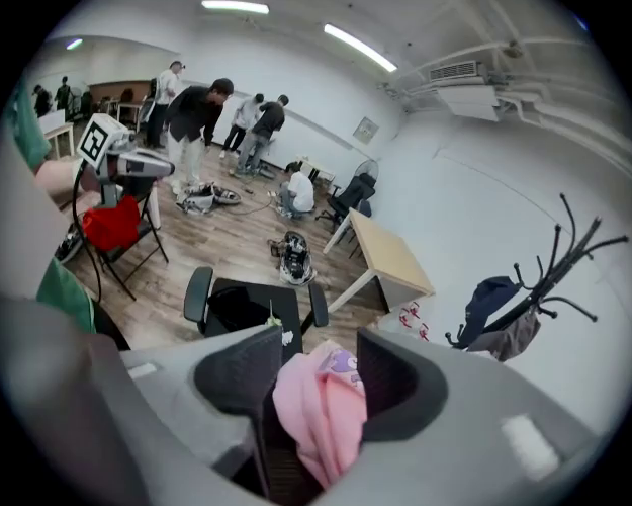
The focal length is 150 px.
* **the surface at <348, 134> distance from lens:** 321.7 cm
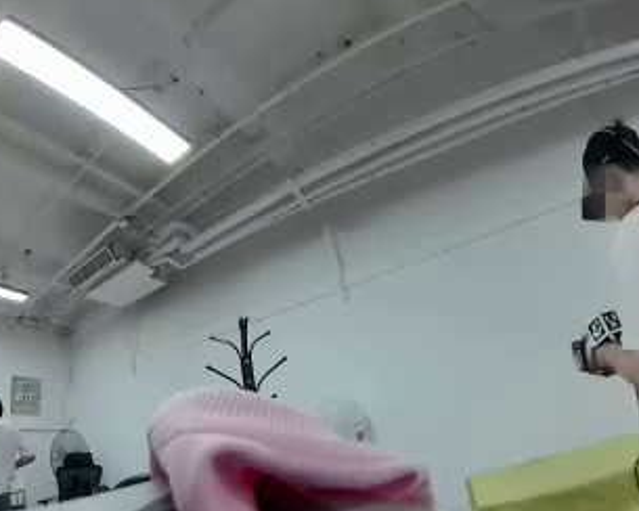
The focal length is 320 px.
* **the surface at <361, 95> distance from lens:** 244.6 cm
